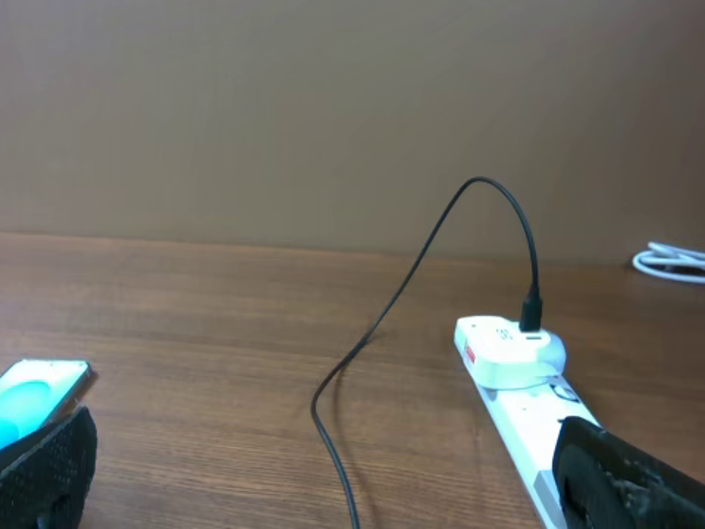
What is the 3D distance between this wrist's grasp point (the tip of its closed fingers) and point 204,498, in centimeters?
24.2

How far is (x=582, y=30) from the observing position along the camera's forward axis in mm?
522

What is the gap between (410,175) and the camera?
604 millimetres

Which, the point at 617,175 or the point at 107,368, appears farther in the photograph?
the point at 617,175

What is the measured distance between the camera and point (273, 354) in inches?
16.98

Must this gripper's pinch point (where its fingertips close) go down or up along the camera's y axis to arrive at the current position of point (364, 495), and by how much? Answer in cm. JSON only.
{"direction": "down", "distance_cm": 11.1}

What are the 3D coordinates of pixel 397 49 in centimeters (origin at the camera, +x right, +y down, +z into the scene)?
(5.0, -24.4, 54.2)

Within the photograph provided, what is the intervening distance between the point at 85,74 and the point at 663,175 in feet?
2.35

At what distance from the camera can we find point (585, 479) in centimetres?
8.7

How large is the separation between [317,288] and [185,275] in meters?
0.16

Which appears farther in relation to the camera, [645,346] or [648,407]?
[645,346]

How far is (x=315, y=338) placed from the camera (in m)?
0.46

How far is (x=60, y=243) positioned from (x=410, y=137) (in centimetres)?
50.0

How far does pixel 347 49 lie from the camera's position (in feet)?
1.79

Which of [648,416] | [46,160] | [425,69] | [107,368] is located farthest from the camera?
[46,160]

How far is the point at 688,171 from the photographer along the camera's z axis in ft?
1.90

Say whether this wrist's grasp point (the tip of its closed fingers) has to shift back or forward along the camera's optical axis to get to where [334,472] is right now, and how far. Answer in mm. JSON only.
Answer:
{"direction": "forward", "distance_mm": 220}

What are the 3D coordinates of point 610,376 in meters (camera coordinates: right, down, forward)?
(0.220, 0.096, 0.419)

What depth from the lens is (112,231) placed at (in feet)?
2.19

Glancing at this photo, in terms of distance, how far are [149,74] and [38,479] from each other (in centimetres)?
60.0

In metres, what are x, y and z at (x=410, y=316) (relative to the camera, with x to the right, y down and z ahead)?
(0.059, 0.054, 0.499)

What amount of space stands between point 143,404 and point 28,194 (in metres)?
0.47

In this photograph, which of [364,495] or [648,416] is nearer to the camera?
[364,495]

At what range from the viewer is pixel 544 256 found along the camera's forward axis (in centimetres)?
63.9

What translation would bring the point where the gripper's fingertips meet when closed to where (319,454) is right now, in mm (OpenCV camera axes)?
(-18, 97, 234)

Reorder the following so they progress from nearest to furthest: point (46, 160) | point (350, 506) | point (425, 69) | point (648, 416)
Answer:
point (350, 506)
point (648, 416)
point (425, 69)
point (46, 160)

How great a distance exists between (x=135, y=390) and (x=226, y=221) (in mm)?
314
